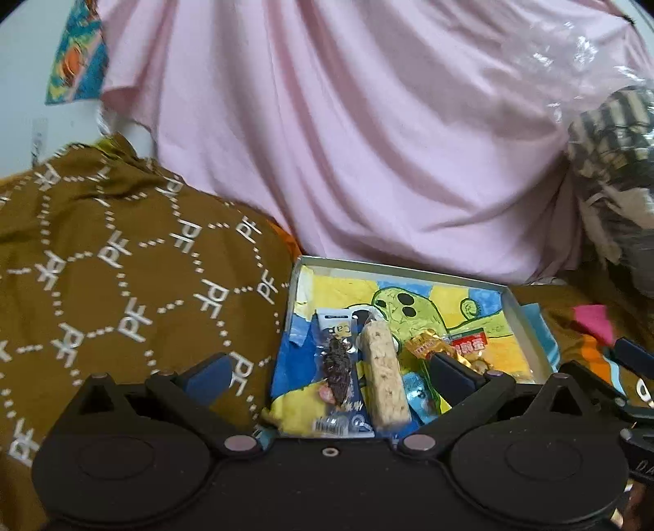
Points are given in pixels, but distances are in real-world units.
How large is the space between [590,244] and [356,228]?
0.527 metres

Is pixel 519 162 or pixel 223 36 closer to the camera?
pixel 223 36

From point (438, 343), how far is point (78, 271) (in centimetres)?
38.4

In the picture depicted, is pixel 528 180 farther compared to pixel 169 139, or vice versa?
pixel 528 180

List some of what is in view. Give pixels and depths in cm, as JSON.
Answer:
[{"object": "tray", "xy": [512, 314], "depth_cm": 42.3}]

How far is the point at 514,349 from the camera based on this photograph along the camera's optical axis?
0.385 meters

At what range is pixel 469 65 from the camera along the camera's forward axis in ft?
1.253

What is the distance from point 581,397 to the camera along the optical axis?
67 mm

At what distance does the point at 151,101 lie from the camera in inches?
14.26

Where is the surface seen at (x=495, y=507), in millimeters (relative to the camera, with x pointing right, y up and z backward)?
(27, -38, -35)

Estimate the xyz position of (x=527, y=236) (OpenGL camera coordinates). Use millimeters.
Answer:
(390, 90, -508)

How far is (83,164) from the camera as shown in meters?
0.240

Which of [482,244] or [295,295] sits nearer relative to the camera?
[295,295]

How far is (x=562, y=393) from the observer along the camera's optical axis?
0.072 m

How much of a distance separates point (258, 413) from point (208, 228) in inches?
7.31

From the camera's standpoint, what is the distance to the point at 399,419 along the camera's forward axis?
25.4 cm

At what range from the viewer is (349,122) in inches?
16.31

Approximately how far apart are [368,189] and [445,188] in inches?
5.09
